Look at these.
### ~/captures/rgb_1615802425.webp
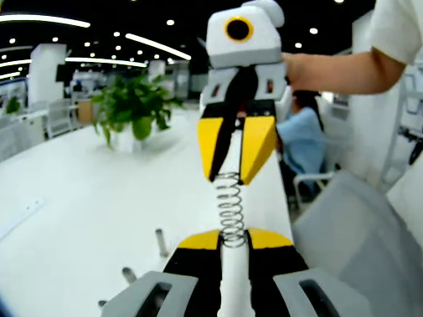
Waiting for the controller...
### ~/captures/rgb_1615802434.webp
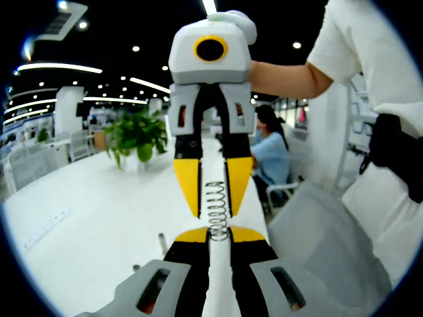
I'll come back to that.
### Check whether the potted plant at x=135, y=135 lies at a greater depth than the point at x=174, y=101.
yes

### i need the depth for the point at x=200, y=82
128 mm

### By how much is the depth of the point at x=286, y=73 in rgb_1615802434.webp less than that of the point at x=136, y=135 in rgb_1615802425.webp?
378 mm

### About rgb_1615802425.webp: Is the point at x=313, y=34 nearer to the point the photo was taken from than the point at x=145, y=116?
no

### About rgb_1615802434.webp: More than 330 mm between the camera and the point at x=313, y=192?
no

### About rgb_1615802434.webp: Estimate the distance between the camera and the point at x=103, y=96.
4032 mm

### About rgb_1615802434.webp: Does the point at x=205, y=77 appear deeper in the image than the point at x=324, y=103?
no

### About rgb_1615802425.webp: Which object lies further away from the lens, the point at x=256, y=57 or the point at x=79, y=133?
the point at x=79, y=133

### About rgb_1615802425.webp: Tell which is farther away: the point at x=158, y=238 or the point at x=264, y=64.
the point at x=158, y=238

